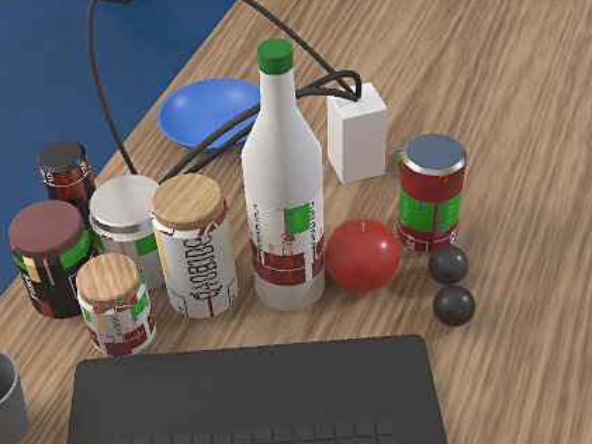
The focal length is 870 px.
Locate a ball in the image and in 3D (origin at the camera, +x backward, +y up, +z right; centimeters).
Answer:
[447, 264], at (-91.6, -4.5, 15.7)

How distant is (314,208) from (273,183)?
6.0 cm

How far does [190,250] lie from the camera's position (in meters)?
0.843

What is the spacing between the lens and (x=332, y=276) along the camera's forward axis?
3.030 ft

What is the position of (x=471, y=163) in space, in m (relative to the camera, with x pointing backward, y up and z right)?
(-1.084, 0.071, 0.213)

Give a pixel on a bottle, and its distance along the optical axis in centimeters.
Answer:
[283,190], 80.5 centimeters

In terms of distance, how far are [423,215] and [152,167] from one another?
14.38 inches

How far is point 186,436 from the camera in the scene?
2.638 feet

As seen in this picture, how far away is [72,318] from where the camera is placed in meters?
0.929

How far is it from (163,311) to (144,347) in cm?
5.8

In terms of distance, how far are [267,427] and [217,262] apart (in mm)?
172

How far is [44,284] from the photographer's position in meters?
0.883

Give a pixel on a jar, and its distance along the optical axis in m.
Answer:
(194,245), 0.838 m

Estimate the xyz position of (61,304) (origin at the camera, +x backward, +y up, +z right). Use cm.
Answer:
(-90.5, -8.7, -24.9)

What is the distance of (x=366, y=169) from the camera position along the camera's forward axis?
3.477 feet

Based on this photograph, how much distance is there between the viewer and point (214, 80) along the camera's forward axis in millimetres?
1180

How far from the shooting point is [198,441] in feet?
2.623
